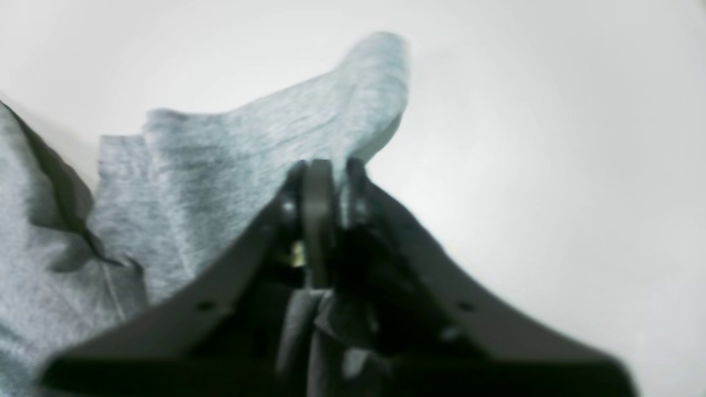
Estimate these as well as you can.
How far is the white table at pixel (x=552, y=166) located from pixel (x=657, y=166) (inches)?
They're about 1.4 in apart.
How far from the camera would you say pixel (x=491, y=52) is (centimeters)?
About 12.1 cm from the camera.
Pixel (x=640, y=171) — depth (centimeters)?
The camera is 11.1 cm from pixel (x=640, y=171).
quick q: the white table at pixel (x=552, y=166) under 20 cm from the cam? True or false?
true
